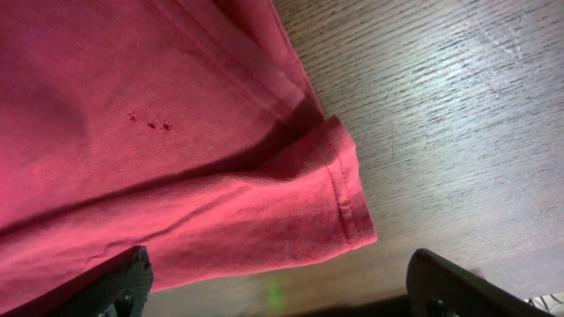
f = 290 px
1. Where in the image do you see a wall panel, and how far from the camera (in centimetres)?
I can't find the wall panel in this picture.
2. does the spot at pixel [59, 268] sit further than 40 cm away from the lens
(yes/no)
no
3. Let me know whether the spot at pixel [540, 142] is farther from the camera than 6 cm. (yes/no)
yes
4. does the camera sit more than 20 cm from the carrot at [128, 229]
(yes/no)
I don't see a carrot.
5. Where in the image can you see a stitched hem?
[349, 198]
